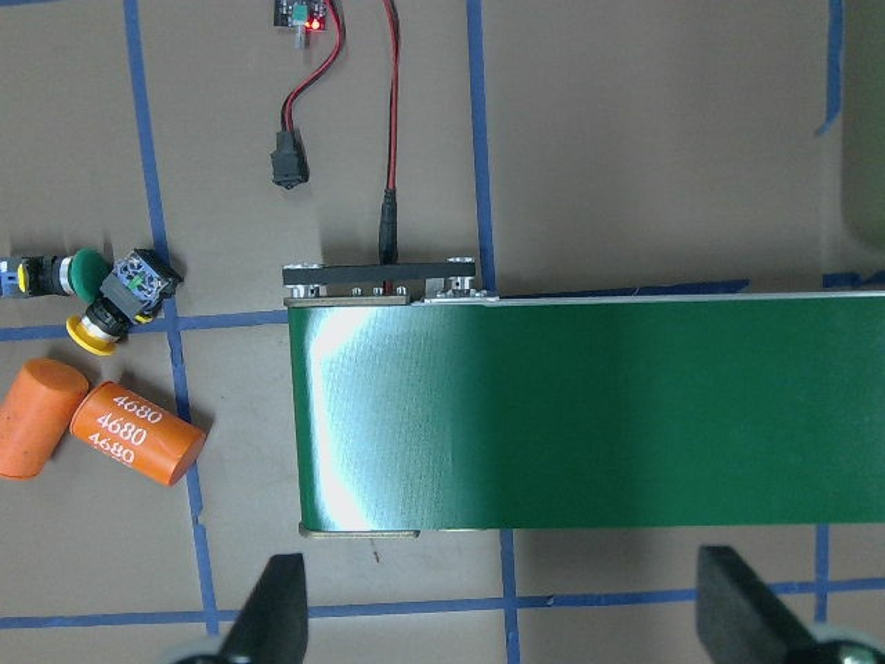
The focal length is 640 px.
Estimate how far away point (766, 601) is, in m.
0.119
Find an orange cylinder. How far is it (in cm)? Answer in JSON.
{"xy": [127, 428], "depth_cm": 45.7}
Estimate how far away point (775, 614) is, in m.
0.114
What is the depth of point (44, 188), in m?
0.476
